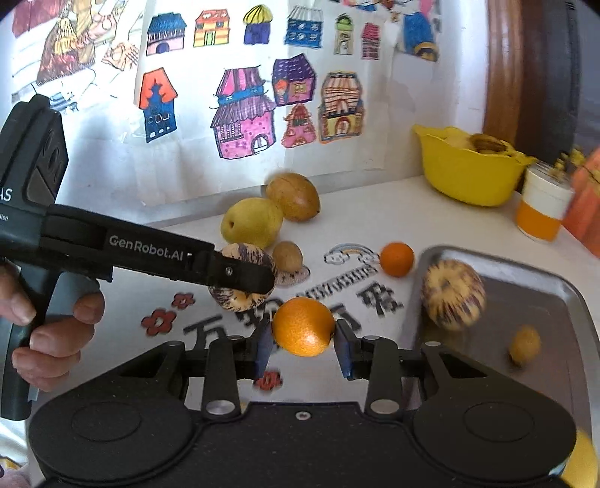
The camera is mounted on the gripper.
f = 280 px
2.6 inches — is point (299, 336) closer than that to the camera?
No

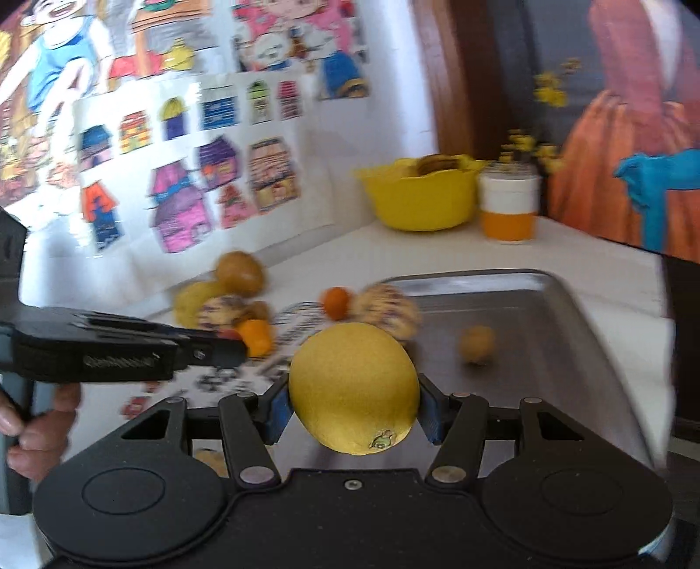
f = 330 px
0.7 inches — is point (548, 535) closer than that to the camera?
No

